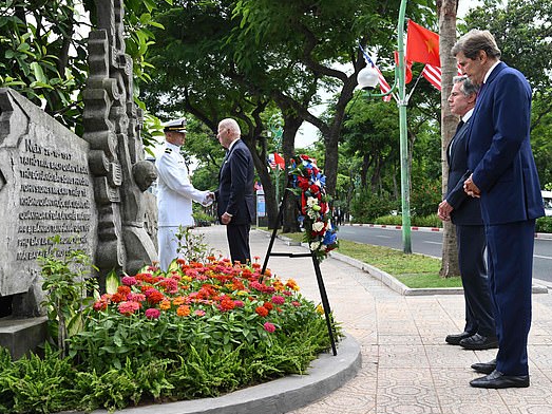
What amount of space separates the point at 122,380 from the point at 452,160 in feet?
12.0

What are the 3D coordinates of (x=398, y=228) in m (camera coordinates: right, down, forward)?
(7.19, 1.27, 36.58)

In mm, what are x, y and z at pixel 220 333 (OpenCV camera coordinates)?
(-367, 827, 4068)

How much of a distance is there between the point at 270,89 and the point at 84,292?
18940 mm

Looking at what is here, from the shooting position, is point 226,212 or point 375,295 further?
point 375,295

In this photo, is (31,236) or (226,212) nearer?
(31,236)

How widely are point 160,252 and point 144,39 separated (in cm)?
254

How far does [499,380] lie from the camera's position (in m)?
4.09

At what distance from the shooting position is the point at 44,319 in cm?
411

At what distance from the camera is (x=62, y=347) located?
12.6 feet

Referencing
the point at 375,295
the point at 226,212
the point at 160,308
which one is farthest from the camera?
the point at 375,295

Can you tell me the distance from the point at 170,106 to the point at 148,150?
22.5 meters

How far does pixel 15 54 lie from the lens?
15.5 feet

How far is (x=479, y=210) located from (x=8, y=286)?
3.77 metres

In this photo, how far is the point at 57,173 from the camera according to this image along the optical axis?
4.66m

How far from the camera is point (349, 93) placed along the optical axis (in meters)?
21.3

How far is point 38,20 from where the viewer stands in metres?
5.35

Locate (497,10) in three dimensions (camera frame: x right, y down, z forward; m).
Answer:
(11.72, -10.41, 32.96)

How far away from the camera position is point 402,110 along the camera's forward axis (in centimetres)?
1571

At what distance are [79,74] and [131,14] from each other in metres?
0.97

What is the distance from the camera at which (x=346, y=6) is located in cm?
1758

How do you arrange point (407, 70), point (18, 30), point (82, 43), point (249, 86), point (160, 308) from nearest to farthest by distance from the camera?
1. point (160, 308)
2. point (18, 30)
3. point (82, 43)
4. point (407, 70)
5. point (249, 86)

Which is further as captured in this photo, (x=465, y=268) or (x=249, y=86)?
(x=249, y=86)
